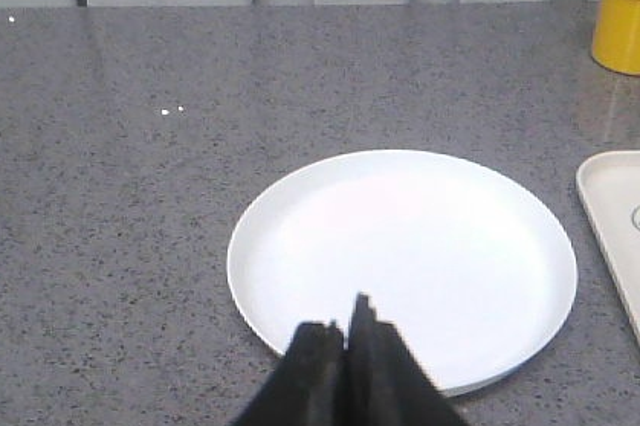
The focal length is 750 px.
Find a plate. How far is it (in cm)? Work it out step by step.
Pixel: (455, 251)
Edge pixels: (239, 223), (569, 305)
Size in pixels = sqrt((569 - 239)**2 + (305 - 223)**2) = 340 px
True size ~ 18.3 cm
Distance = focal length * true size / size in pixels = 750 * 18.3 / 340 = 40.4 cm
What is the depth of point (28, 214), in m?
0.465
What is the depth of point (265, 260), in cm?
42.0
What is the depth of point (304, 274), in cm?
41.8
